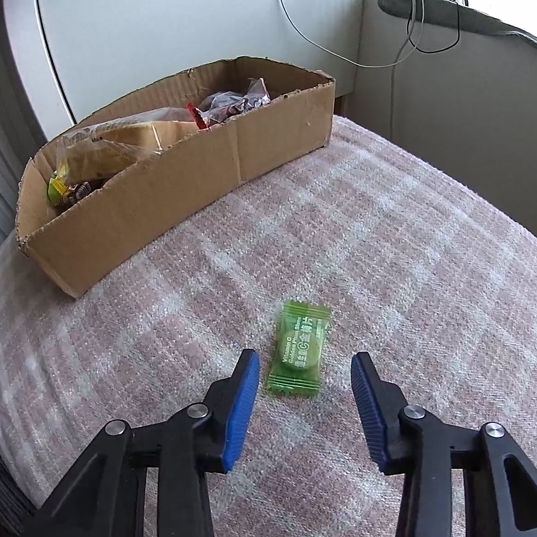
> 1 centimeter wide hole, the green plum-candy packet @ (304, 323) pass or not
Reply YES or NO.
NO
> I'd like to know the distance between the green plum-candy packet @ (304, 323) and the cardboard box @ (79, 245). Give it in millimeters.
around 138 millimeters
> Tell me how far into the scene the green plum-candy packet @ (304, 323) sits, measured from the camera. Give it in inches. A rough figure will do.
around 6 inches
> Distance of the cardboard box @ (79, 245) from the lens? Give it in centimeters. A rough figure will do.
around 12 centimeters
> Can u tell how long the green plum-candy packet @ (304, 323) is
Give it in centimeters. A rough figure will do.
around 5 centimeters
